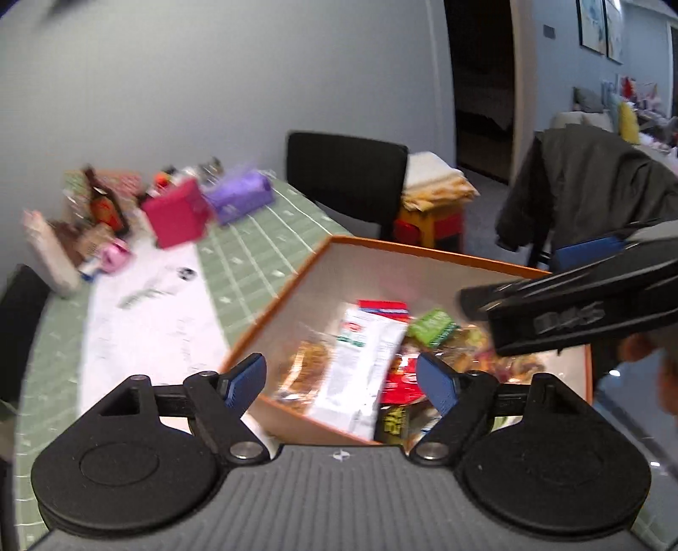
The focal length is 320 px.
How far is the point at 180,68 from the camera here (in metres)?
0.666

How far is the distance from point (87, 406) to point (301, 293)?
408 millimetres

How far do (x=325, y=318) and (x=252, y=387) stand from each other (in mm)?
286

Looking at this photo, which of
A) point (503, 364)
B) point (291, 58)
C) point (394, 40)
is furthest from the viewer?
point (394, 40)

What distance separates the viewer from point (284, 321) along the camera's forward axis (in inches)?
12.70

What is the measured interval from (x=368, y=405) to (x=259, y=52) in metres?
0.986

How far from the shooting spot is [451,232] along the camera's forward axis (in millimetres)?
1040

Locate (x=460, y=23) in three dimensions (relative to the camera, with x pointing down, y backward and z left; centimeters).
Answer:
(-196.2, -166.6, -90.5)

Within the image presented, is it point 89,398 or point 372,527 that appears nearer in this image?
point 372,527

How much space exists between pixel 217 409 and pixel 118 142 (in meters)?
0.974

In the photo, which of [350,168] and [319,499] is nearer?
[319,499]

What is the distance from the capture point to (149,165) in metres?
0.777

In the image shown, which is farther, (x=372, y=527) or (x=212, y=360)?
(x=212, y=360)

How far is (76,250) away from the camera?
2.254 ft

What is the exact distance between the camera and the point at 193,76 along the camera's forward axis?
2.298ft

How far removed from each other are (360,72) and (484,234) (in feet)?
3.960

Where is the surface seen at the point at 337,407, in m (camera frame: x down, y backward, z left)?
(0.111, -0.265, 0.003)

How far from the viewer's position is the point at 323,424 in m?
0.200

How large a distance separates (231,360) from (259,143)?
2.826 feet

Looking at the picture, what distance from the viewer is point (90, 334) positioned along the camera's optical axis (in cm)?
48.3

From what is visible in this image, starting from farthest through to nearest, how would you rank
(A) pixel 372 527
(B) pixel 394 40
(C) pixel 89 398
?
(B) pixel 394 40, (C) pixel 89 398, (A) pixel 372 527

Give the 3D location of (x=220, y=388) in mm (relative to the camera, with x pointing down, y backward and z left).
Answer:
(35, -95, 40)

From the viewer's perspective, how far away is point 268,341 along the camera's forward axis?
11.85 inches
